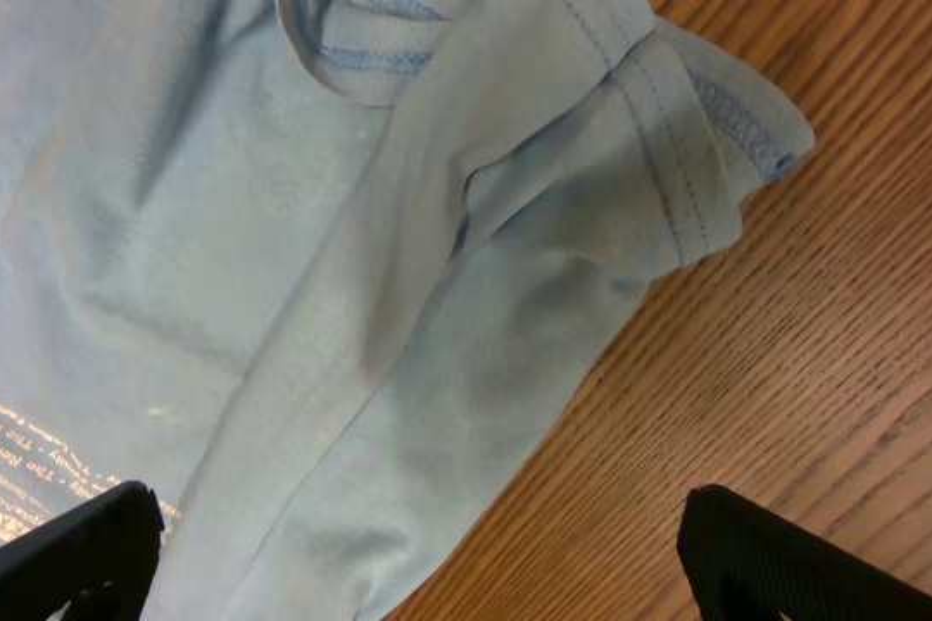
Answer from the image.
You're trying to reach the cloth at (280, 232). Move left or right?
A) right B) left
B

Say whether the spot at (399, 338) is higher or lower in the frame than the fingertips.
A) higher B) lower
A

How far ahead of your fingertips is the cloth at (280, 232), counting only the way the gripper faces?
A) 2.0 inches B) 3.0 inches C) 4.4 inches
C

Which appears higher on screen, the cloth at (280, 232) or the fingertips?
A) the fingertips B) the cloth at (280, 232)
B

